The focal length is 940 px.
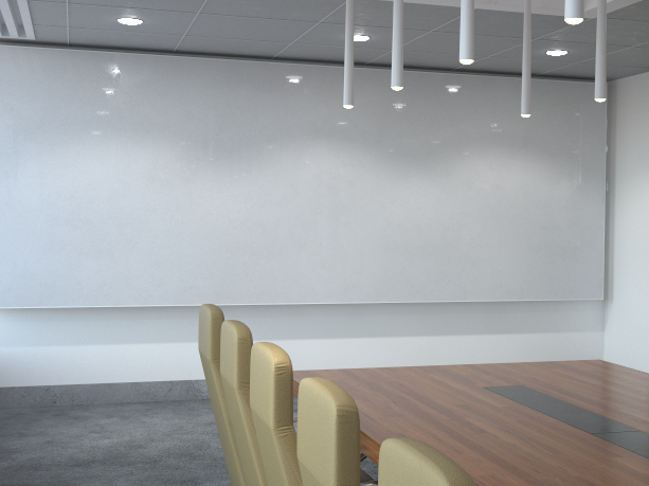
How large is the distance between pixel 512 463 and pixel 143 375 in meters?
6.28

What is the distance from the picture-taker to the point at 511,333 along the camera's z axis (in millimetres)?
10553

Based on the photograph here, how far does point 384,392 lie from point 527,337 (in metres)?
5.63

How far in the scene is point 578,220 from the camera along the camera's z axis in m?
10.5

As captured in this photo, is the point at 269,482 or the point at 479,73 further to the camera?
the point at 479,73

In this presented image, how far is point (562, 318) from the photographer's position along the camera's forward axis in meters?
10.7

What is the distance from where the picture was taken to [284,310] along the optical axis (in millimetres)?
9872

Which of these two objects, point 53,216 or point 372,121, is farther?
point 372,121

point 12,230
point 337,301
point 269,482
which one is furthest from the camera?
point 337,301

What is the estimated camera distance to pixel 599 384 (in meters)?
5.61

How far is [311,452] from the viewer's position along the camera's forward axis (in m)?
2.74

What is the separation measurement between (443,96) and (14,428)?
5.37 m

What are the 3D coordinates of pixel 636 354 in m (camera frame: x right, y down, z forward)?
(3.44, 1.22, 10.21)

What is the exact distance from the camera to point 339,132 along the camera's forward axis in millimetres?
9744

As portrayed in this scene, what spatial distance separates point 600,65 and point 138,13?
3813 mm

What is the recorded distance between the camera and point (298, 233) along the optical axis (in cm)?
967

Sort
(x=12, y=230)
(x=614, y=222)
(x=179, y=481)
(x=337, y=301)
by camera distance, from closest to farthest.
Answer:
(x=179, y=481)
(x=12, y=230)
(x=337, y=301)
(x=614, y=222)

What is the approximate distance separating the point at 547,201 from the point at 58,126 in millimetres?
5242

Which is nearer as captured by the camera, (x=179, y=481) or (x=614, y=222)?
(x=179, y=481)

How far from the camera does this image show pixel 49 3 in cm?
734

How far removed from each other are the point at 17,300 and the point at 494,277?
4.93 meters

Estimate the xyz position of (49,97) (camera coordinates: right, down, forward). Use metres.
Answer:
(-2.61, -1.38, 9.01)

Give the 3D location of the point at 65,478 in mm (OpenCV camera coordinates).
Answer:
(-1838, 1668, 6795)
